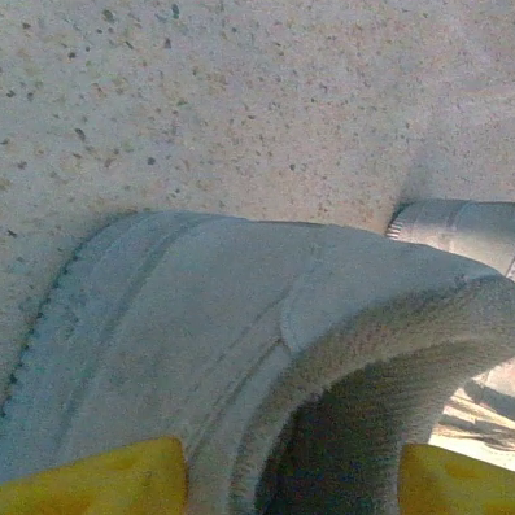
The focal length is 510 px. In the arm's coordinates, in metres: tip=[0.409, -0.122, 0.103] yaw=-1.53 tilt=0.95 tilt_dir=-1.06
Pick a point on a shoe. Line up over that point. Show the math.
Shoe: pixel (292, 349)
Spot straight below the gripper: (53, 377)
Error right in the picture: about -0.004 m
Error up in the picture: about 0.024 m
Picture right, in the arm's axes = (cos(yaw), sin(yaw)) = (cos(-1.53), sin(-1.53)) = (0.041, -0.999)
Picture up, in the arm's axes = (-sin(yaw), cos(yaw)) = (0.999, 0.041)
Move = error right * picture right + error up * picture up = -0.004 * (0.041, -0.999) + 0.024 * (0.999, 0.041) = (0.024, 0.005) m
Goal = tip + move = (0.409, -0.122) + (0.024, 0.005) = (0.433, -0.117) m
Length of the move = sqrt(0.024^2 + 0.005^2) = 0.025 m
Lined up before the move (within 0.02 m)? 0.025 >= 0.02, so no
